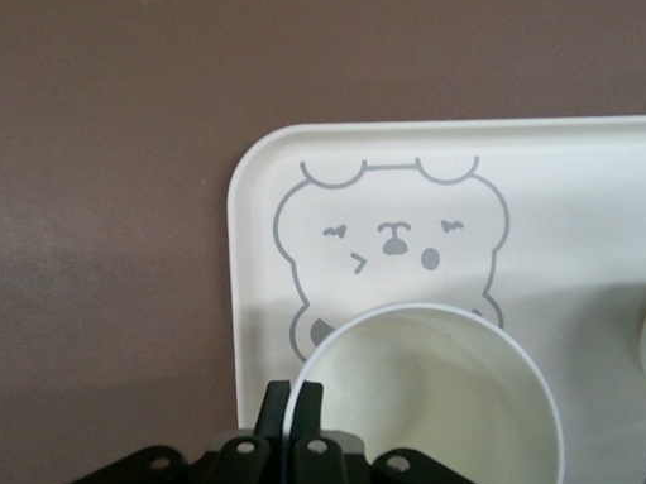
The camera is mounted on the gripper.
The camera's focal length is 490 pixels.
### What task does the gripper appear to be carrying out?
The gripper appears to be grasping the rim of a white container in order to pick it up or put it down.

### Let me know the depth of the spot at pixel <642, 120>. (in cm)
Relative to the camera, the spot at pixel <642, 120> sits at a depth of 21.5 centimetres.

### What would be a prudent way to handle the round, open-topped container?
It should be held gently by its rim and kept level so that it does not tip.

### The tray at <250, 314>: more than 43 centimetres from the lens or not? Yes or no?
No.

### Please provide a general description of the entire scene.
A white tray with rounded corners rests on a plain brown surface, and a grey line drawing of an upside-down animal face decorates it. A black gripper holds the rim of a round white container over the lower part of the drawing. Part of another pale object is just visible at the right edge.

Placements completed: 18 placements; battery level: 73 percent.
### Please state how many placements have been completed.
A total of 18 placements have been completed.

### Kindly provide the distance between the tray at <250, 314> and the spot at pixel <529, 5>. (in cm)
distance from the tray at <250, 314> to the spot at pixel <529, 5> is roughly 18.5 centimetres

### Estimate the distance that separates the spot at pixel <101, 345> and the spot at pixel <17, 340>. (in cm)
The Euclidean distance from the spot at pixel <101, 345> to the spot at pixel <17, 340> measures 3.5 centimetres.

